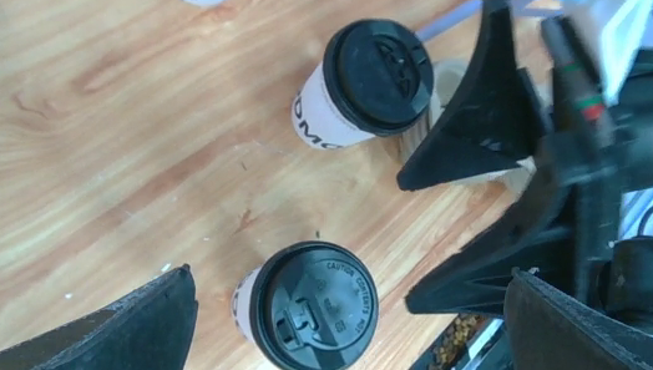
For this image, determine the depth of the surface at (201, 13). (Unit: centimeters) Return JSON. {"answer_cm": 47.6}
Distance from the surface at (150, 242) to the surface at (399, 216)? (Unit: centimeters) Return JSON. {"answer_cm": 23.1}
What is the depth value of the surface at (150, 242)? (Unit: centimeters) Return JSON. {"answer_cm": 42.3}
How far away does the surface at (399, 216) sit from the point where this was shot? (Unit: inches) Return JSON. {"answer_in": 20.6}
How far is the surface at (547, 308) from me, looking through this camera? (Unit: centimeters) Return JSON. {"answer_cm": 11.3}
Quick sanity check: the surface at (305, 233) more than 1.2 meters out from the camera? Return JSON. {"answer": false}
